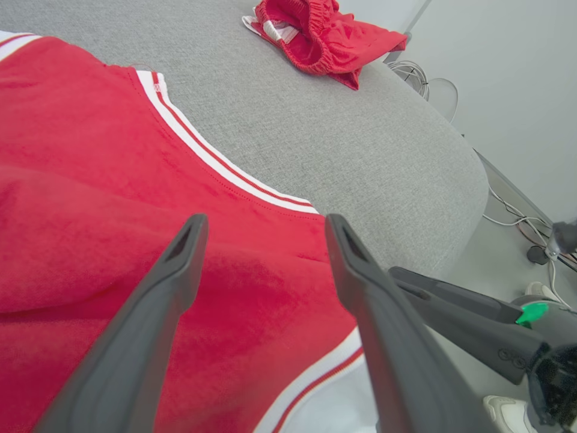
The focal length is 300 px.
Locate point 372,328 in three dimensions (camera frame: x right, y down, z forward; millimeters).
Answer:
(20, 26, 72)

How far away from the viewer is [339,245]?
89mm

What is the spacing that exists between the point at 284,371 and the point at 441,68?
52.87 inches

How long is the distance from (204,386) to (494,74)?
1.332m

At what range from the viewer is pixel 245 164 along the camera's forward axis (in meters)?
0.191

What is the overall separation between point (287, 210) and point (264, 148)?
0.053 m

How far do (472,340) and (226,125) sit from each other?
19.0 centimetres

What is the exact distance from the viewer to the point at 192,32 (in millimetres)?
253

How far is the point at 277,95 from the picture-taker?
0.254m

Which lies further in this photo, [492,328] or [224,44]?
[224,44]

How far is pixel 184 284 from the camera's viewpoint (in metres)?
0.076

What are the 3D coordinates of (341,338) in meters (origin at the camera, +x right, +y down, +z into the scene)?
(0.026, 0.059, 0.147)

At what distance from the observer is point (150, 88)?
179mm

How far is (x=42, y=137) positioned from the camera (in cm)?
12.8

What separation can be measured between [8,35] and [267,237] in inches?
7.93

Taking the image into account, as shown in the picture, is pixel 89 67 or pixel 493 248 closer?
pixel 89 67

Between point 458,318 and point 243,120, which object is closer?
point 458,318

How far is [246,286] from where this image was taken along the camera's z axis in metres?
0.137

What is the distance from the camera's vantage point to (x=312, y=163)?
22.8 cm

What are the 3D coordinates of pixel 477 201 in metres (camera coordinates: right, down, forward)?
(0.227, -0.018, 0.374)

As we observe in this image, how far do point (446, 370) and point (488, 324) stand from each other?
0.113 meters

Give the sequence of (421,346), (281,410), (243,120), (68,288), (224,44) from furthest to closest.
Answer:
(224,44), (243,120), (281,410), (68,288), (421,346)

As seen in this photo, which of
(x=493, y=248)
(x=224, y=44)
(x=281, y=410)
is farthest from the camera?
(x=493, y=248)
